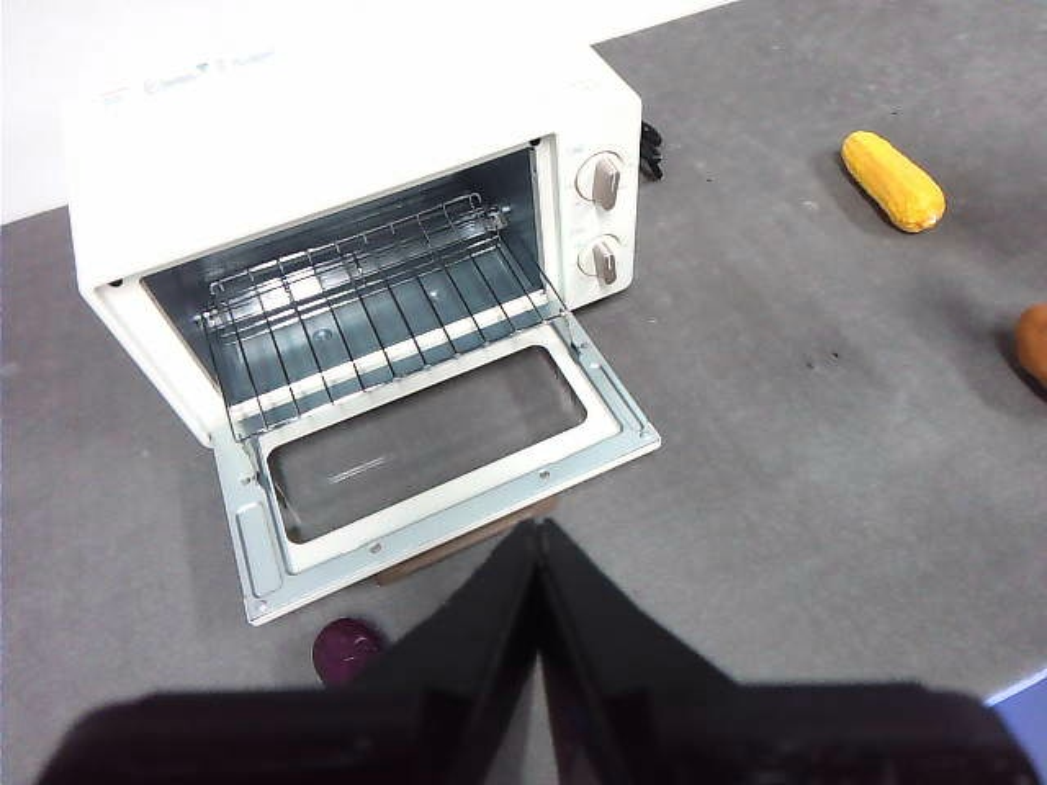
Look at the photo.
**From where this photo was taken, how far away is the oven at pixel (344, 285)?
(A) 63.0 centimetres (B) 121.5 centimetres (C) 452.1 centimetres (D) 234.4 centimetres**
(A)

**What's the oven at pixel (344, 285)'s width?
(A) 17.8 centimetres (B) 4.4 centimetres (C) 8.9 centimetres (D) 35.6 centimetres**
(D)

